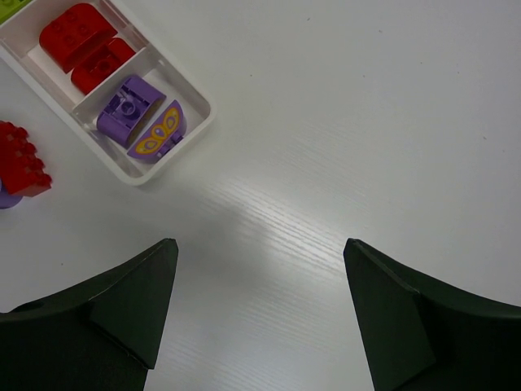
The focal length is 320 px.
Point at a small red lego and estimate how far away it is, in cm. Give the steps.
Position in the image: (73, 36)
Opposite edges: (50, 55), (100, 14)
Span in the image = sqrt((100 - 50)^2 + (55 - 14)^2) = 65 px
Physical span: about 5.8 cm
Depth = focal length * physical span / span in the image = 320 * 5.8 / 65 = 28.6 cm
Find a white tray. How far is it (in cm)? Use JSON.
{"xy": [152, 63], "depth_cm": 29.7}
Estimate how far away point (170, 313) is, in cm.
30.2
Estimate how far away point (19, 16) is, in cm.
26.7
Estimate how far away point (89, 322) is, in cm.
7.4
